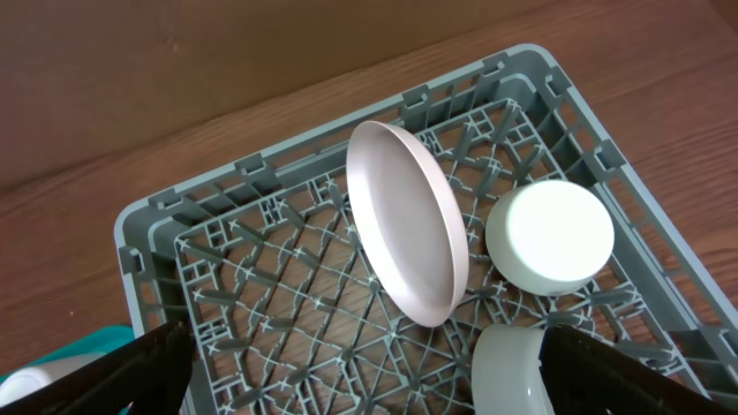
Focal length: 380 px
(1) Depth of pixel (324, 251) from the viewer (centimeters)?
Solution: 44.6cm from the camera.
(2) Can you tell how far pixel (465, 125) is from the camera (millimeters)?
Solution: 463mm or so.
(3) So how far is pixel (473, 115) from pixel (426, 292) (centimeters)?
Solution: It's about 24.4cm.
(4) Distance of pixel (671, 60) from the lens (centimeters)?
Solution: Somewhere near 49.3cm.
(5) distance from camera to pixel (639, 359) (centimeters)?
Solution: Pixel (639, 359) sits about 37.3cm away.
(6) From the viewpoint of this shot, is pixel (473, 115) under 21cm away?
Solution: No
